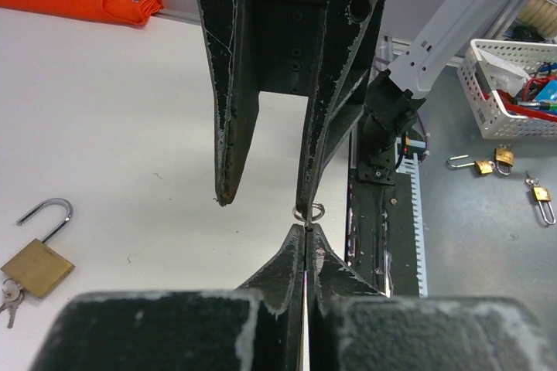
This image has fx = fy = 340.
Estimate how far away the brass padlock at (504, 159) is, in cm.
70.2
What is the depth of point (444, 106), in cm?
70.8
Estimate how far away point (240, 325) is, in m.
0.032
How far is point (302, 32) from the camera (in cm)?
15.8
